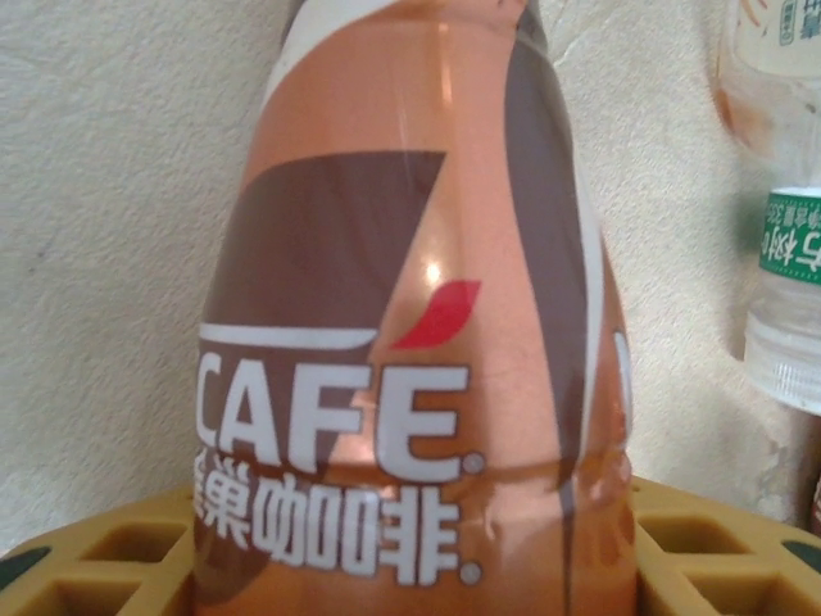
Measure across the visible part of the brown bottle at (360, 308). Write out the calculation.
Physical span: about 5.4 cm
Opposite edges: (205, 308), (620, 308)
Span in pixels = 620 - 205 = 415 px
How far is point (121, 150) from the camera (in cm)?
8.0
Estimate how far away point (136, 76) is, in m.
0.080
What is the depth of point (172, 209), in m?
0.084
